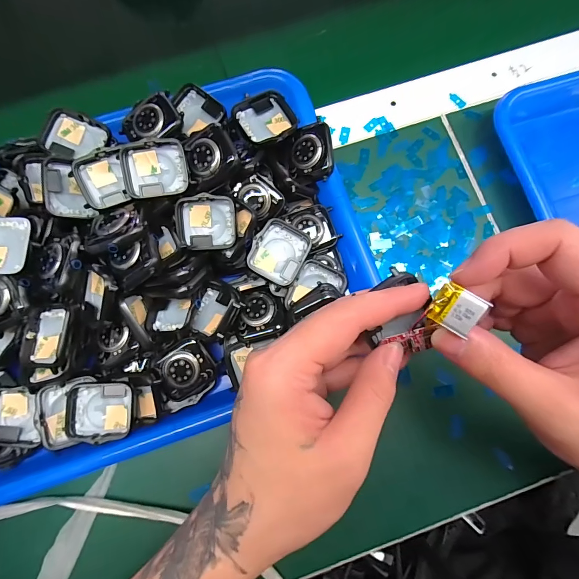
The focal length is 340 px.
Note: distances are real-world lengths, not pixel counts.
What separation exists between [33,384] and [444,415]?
0.971 ft

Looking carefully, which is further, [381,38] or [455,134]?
[381,38]

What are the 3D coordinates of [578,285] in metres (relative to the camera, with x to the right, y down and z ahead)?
(0.117, -0.001, 0.138)

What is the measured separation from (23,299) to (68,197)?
0.08 m

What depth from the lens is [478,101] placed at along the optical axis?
0.30m

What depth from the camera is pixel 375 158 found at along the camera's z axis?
295 mm

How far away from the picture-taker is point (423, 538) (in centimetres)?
28.7

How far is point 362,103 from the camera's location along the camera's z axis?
0.988ft

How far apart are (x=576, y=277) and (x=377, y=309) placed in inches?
3.09

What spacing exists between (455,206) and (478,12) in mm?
1072

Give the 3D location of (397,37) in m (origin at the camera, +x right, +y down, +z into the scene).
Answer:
(0.352, -0.822, 1.109)

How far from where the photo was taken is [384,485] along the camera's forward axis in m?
0.25

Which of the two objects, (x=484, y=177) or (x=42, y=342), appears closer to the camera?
(x=42, y=342)

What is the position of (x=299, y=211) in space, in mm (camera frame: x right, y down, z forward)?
(8, -59, 259)

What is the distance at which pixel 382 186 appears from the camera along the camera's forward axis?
290 millimetres

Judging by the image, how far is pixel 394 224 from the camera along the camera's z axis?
28.5 cm

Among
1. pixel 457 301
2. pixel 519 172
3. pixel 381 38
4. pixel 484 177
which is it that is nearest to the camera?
pixel 457 301

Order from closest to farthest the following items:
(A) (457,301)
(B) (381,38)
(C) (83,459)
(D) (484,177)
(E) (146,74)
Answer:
1. (A) (457,301)
2. (C) (83,459)
3. (D) (484,177)
4. (E) (146,74)
5. (B) (381,38)

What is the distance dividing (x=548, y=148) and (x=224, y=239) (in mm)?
285

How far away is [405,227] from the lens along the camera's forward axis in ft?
0.93

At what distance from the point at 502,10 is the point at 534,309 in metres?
1.18

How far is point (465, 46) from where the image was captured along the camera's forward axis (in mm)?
1033
